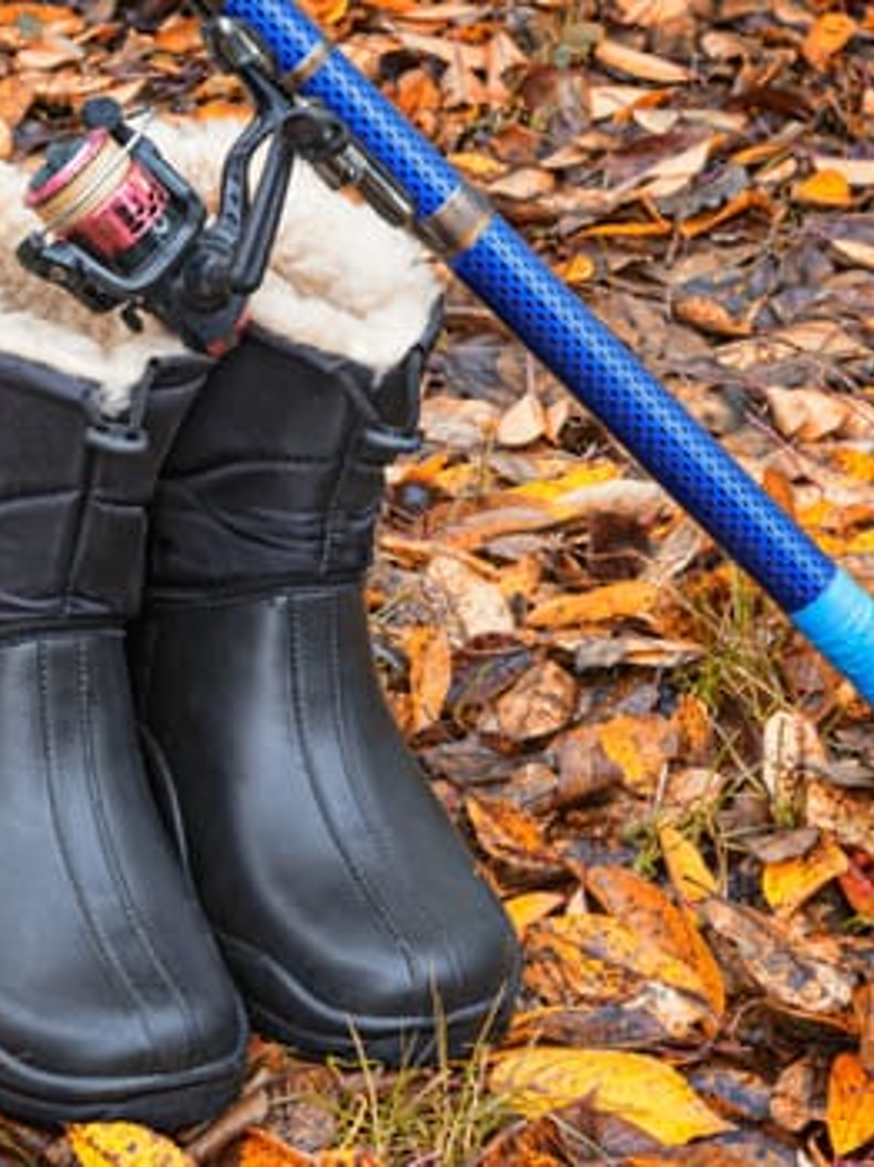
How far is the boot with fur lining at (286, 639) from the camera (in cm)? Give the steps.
Opposite edges: (269, 321), (351, 1056)
True size ≈ 24.2 cm
Apparent size = √((351 − 269)² + (1056 − 321)²) = 740 px
Focal length ≈ 4720 px
Distance = focal length × true size / apparent size = 4720 × 24.2 / 740 = 154.4 cm
